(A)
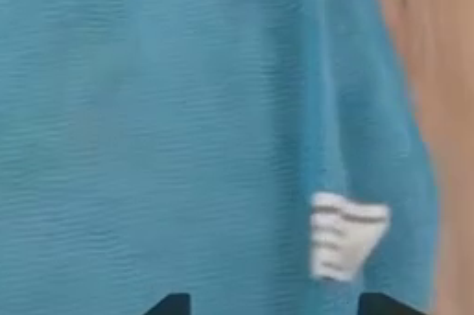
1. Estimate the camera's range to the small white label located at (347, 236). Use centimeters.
Close to 17.1 cm.
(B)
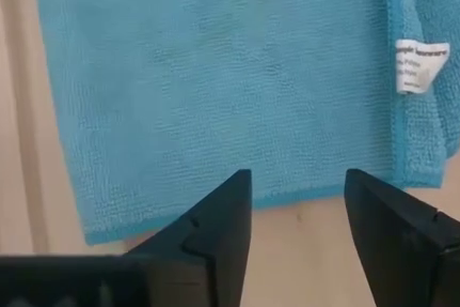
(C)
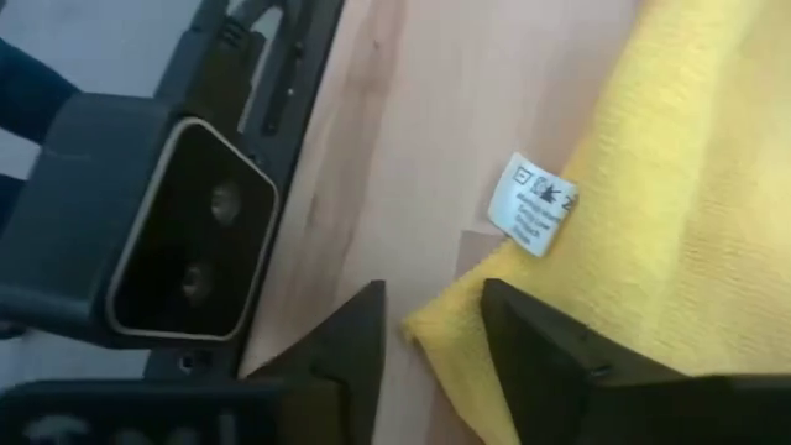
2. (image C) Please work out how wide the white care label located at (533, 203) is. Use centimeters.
Approximately 1.8 cm.
